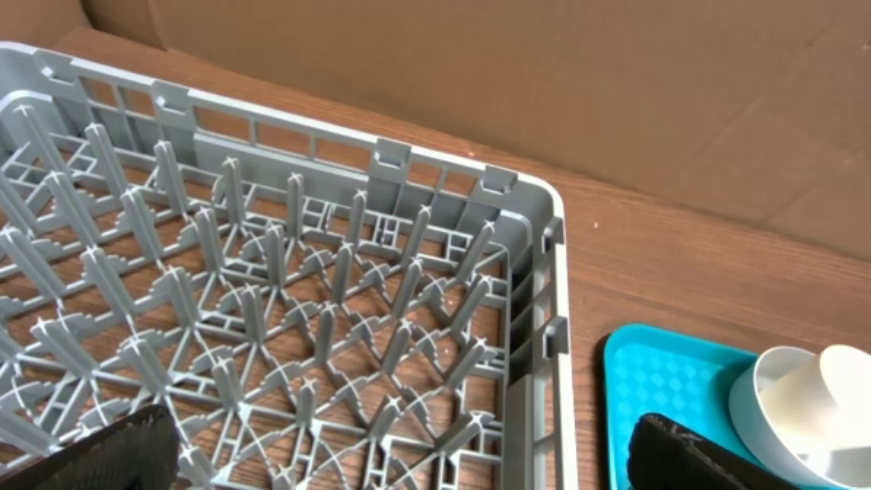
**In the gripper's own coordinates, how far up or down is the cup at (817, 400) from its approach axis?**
down 18.7 centimetres

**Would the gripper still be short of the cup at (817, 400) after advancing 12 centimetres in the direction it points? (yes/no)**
yes

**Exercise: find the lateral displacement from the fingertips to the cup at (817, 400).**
right 32.6 centimetres

